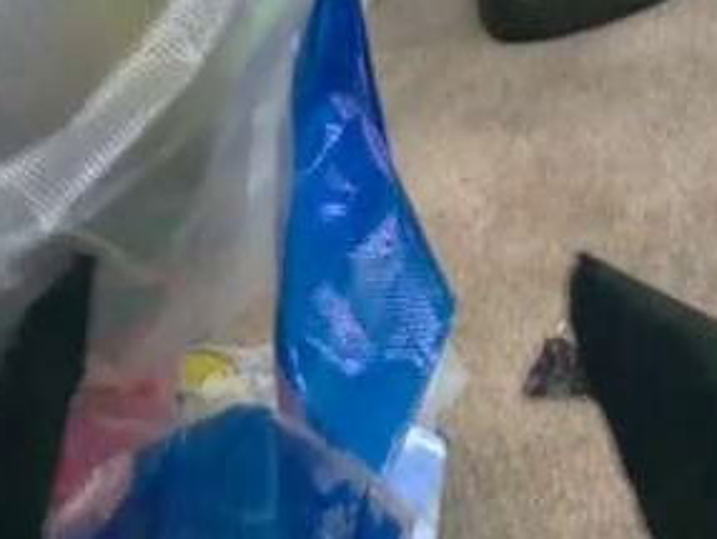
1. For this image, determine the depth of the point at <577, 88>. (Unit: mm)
783 mm
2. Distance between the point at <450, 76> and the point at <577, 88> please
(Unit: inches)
5.9 in
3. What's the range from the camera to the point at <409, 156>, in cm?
80.4 cm
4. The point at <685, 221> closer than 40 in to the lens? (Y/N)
Y
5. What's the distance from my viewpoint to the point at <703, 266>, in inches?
22.5 in
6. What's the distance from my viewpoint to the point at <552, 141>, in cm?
73.9 cm
